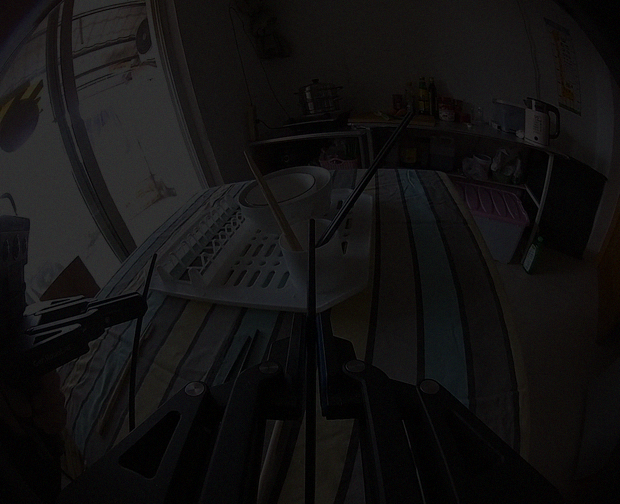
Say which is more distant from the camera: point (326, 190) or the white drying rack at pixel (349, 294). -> point (326, 190)
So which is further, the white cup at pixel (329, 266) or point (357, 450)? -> white cup at pixel (329, 266)
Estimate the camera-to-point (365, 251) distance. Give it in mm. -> 304
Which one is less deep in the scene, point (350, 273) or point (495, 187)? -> point (350, 273)
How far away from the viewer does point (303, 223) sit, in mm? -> 287
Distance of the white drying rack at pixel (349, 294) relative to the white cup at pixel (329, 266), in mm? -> 37
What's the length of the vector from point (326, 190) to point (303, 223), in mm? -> 82
